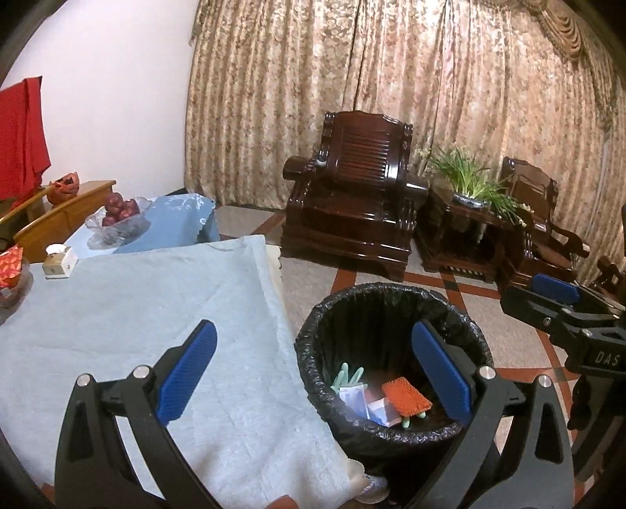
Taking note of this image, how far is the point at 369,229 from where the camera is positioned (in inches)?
53.00

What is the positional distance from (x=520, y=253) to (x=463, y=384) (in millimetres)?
1785

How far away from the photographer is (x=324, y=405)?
0.26m

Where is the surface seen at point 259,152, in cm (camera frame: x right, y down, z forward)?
(-53.2, -99.7, 211.8)

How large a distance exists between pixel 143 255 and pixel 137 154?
5.971ft

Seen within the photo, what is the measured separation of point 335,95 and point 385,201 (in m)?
1.00

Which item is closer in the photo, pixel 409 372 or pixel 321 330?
pixel 321 330

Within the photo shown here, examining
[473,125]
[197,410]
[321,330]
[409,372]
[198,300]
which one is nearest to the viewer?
[197,410]

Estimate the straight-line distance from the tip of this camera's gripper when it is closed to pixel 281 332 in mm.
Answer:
256

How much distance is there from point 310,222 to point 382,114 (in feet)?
3.68

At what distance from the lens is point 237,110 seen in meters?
1.93

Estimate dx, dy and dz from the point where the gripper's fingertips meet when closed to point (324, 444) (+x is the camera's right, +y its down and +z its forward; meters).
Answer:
(0.013, 0.192, 0.095)

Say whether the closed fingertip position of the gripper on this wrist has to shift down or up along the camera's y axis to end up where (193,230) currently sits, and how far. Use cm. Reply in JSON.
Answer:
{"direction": "up", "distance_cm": 14.1}

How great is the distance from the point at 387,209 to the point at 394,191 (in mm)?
249

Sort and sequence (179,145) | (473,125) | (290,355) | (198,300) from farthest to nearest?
(179,145) > (473,125) > (198,300) > (290,355)

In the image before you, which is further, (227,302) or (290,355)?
(227,302)

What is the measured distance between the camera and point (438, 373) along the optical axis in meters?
0.08

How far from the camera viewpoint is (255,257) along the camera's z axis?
526 millimetres

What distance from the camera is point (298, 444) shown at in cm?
22.3

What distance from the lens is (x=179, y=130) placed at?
202.3cm

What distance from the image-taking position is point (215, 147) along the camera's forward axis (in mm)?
2145

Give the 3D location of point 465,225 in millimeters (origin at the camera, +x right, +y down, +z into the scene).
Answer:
(1376, -289, 1878)

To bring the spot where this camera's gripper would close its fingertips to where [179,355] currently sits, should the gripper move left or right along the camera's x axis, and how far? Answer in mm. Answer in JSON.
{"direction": "left", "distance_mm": 53}

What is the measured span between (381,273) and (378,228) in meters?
0.32

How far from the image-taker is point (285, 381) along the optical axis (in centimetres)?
30.0

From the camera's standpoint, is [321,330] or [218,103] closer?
[321,330]

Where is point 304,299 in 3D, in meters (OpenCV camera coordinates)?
(-0.052, 0.219, 1.235)
